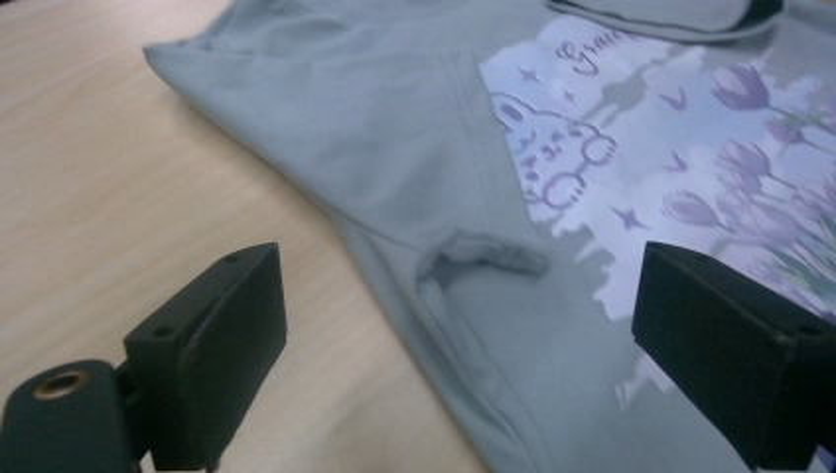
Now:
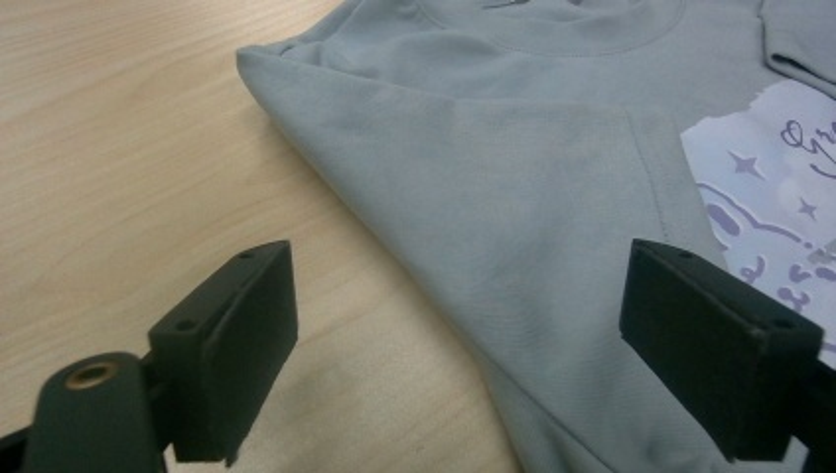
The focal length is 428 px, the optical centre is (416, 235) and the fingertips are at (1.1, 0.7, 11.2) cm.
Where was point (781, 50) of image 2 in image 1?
out of view
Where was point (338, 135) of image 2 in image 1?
[222, 91]
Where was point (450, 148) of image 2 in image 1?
[308, 93]
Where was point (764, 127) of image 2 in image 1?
[545, 48]
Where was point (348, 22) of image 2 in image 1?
[232, 22]
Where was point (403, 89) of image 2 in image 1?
[272, 59]
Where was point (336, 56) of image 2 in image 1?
[222, 45]
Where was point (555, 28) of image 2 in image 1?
[389, 5]
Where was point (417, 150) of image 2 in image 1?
[282, 95]
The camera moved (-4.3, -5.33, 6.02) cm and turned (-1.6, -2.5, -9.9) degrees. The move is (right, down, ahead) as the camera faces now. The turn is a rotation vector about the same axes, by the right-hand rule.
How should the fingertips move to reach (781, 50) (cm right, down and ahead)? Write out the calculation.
Same point in image 1: out of view, so can't triangulate
Estimated depth ~ 19.5 cm
Right of the camera ~ 16.8 cm
Down from the camera ~ -8.5 cm
Offset = (right, down, depth) - fingertips = (16.8, -8.5, 19.5) - (1.1, 0.7, 11.2) = (15.7, -9.2, 8.3) cm
Between the fingers? no
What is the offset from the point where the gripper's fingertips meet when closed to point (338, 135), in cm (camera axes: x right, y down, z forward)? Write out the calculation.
Same point in image 1: (222, 91)
Lens distortion: small
With the camera's turn undone = (222, 91) rotated by (1.6, 2.5, 9.9) degrees = (270, 51)
Disparity in y = 51 - 135 = -84 px
Pixels from centre = 51 - 235 = -184 px
Depth = (focal length * move down - pixels from centre * move ahead) / disparity = (428 * (-5.33) - (-184) * 6.02) / (-84) = (-2281.24 - (-1107.68)) / (-84) = -1173.56 / (-84) = 14.0 cm
Right of the camera = (x - centre x) * depth / focal length = (338 - 416) * 14.0 / 428 = -2.6 cm
Down from the camera = (y - centre y) * depth / focal length = (135 - 235) * 14.0 / 428 = -3.3 cm
Offset = (right, down, depth) - fingertips = (-2.6, -3.3, 14.0) - (1.1, 0.7, 11.2) = (-3.7, -4.0, 2.8) cm
Between the fingers? no
